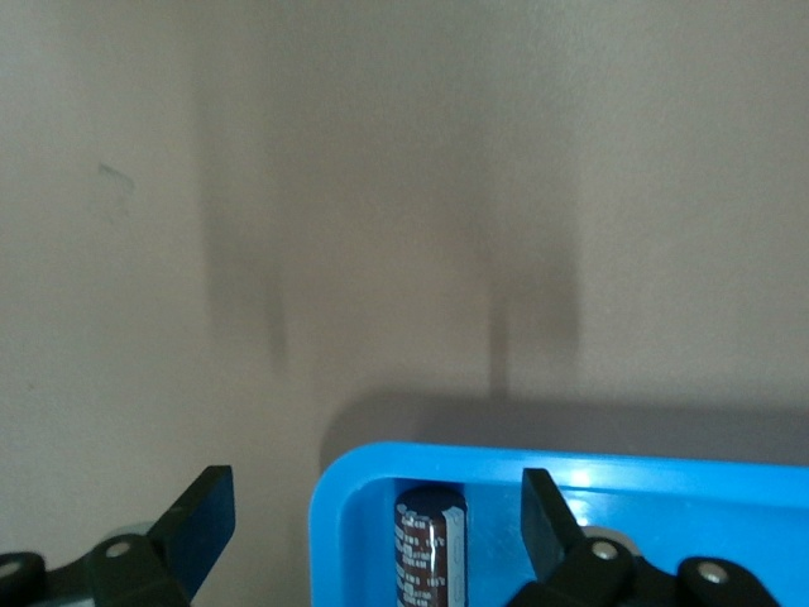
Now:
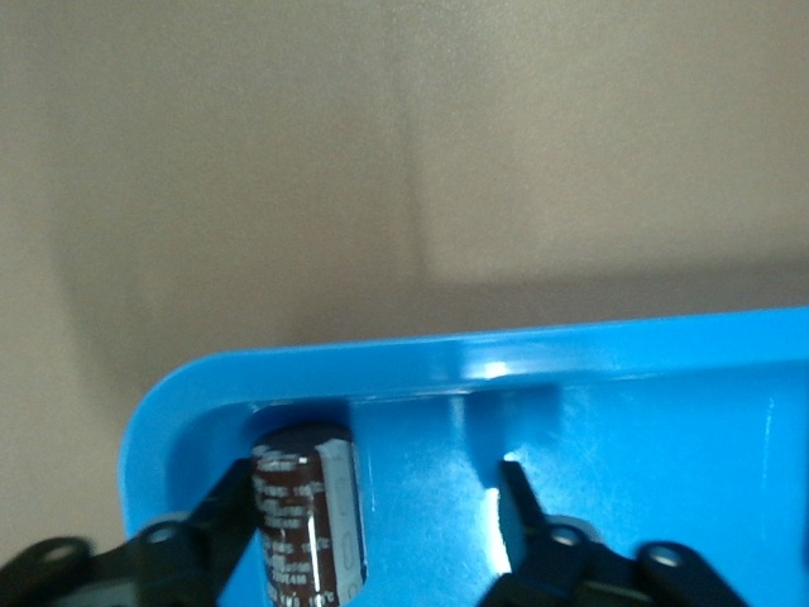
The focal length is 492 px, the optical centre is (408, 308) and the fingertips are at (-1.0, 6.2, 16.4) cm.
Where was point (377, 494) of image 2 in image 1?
[481, 552]
